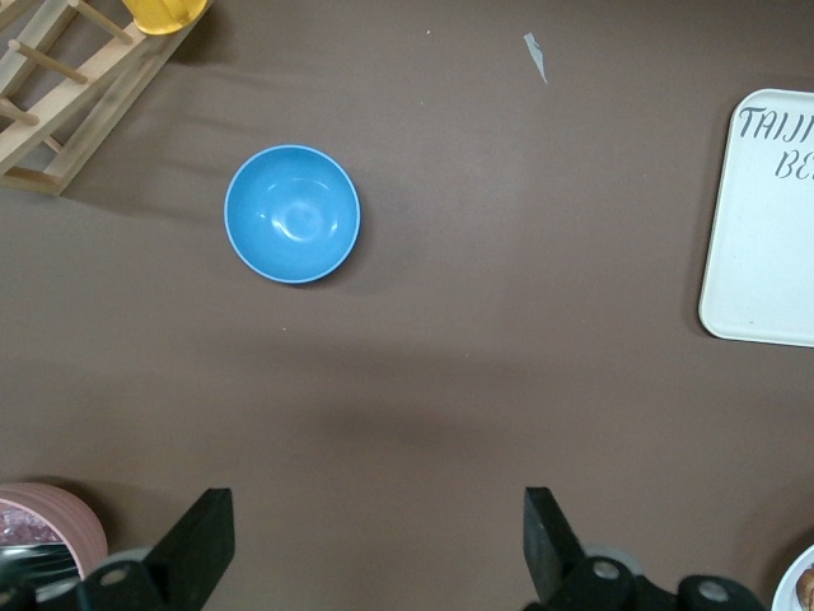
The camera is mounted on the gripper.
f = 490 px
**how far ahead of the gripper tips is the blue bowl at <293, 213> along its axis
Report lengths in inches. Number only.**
14.6

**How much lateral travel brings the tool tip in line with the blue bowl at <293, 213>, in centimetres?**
11.5 left

